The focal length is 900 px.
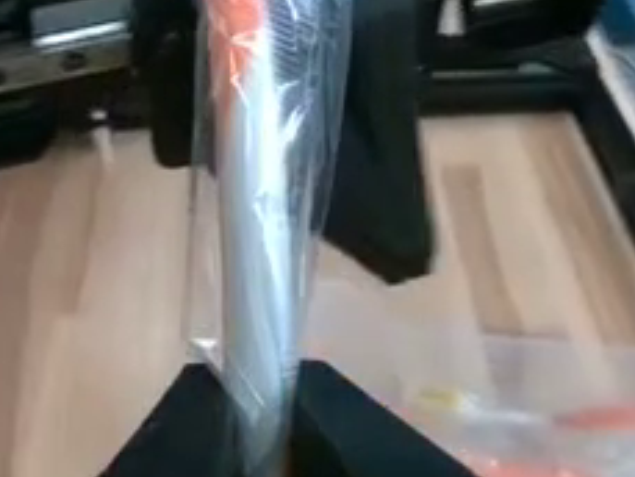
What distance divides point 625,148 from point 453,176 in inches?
4.01

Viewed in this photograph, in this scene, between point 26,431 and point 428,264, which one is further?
point 26,431

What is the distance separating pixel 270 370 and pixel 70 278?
427 millimetres

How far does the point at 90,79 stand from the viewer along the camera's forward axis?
212 millimetres

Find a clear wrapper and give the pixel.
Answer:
[259, 159]

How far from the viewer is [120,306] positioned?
0.485 meters

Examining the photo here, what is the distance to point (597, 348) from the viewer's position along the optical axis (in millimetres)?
471

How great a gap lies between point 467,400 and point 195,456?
1.179ft

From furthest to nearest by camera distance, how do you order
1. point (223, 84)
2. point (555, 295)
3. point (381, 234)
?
point (555, 295), point (381, 234), point (223, 84)

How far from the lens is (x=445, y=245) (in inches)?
20.83

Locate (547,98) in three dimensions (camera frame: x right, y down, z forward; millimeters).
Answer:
(150, -93, 629)

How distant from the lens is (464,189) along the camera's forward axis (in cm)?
56.6

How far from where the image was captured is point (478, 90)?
626 mm

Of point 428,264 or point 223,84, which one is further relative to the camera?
point 428,264

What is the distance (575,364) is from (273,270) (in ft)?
1.287

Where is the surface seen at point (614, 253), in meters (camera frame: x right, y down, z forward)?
(0.160, 0.009, 0.524)

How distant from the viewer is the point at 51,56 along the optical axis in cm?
20.0

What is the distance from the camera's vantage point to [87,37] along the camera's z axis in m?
0.202
